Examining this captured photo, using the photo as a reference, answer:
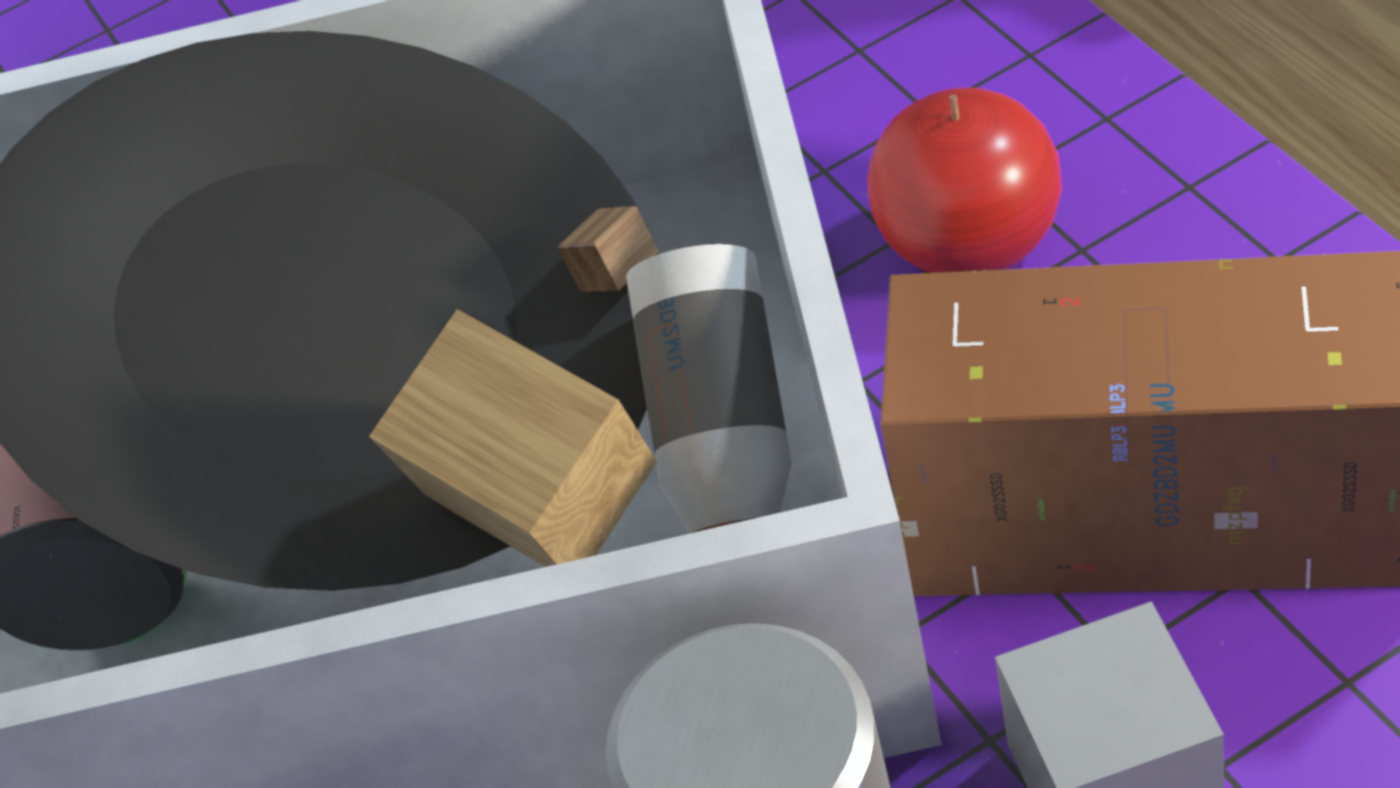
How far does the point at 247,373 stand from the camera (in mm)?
735

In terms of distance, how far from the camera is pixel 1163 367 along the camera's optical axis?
68.3cm

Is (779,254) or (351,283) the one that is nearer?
(351,283)

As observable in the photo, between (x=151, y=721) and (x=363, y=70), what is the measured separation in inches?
10.44

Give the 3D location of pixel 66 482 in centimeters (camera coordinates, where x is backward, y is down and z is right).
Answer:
(-68.4, 2.7, -19.3)

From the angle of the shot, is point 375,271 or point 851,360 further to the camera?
point 375,271

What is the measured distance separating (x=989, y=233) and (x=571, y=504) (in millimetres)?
226

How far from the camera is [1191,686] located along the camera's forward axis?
0.66 metres

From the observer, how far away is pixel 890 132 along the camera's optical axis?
82.3 cm

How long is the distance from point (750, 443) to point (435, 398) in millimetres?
104

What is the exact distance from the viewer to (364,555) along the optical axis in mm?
689

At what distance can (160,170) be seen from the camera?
77.2 centimetres

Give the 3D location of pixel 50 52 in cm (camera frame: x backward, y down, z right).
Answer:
(-104.4, -15.9, -30.2)

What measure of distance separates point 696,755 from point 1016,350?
176 millimetres

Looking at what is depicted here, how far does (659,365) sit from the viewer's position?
0.71 m

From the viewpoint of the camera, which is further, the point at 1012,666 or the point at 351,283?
the point at 351,283

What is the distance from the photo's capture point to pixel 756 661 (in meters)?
0.62
